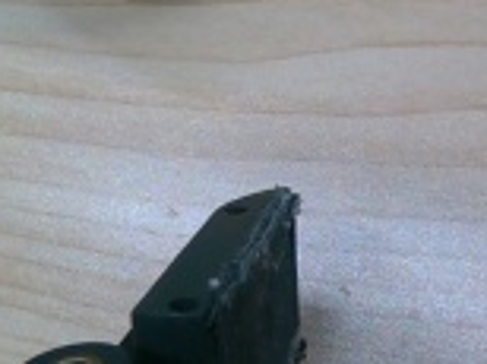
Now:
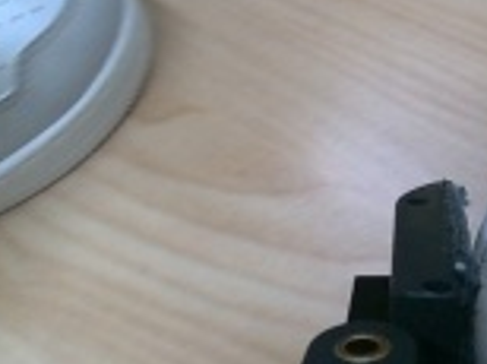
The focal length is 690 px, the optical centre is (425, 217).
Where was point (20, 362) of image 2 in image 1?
out of view
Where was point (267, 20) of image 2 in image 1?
out of view
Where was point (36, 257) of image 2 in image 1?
out of view
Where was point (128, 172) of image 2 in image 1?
out of view
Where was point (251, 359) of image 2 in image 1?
out of view
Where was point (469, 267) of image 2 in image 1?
on the gripper
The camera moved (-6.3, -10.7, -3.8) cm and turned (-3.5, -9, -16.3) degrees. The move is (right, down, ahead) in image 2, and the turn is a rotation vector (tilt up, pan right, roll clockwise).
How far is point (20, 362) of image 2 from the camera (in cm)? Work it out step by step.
Same point in image 1: out of view, so can't triangulate
Depth ≈ 18.4 cm
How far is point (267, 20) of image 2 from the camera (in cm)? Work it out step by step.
Same point in image 1: out of view, so can't triangulate
Depth ≈ 23.5 cm
